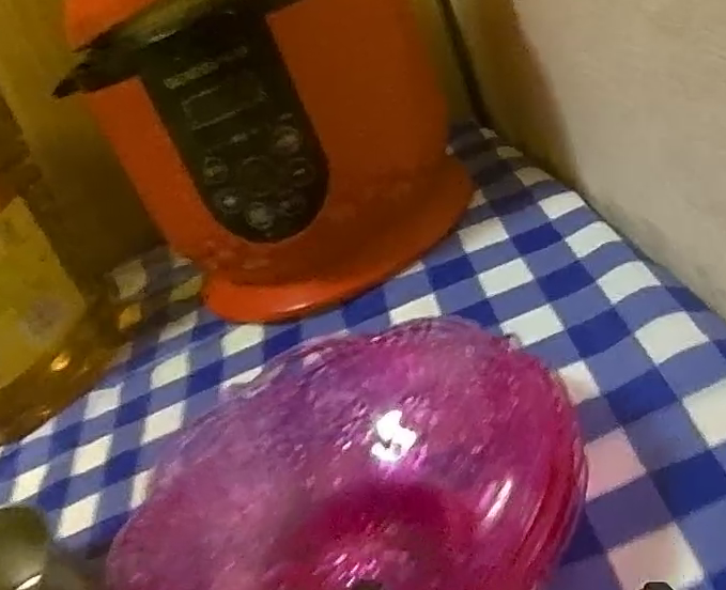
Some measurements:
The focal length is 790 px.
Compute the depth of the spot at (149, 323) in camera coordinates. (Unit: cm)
59.3 centimeters or so.
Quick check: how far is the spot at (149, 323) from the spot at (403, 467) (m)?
Roughly 0.327 meters.
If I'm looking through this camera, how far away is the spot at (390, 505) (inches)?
12.6 inches, roughly.
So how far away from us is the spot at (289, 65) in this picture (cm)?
The depth is 42.0 centimeters.
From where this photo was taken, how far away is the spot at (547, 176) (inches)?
About 21.0 inches.
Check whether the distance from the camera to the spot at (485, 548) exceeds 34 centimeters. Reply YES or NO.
NO
